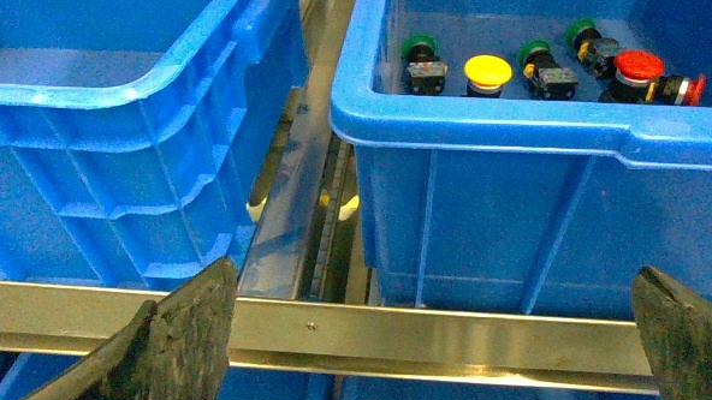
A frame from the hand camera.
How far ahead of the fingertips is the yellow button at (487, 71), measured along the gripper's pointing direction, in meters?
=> Approximately 0.34 meters.
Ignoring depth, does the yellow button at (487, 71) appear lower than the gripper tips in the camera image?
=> No.
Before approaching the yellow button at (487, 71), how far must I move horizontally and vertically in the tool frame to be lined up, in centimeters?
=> Right by 8 centimeters, then down by 7 centimeters.
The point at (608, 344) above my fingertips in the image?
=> No.
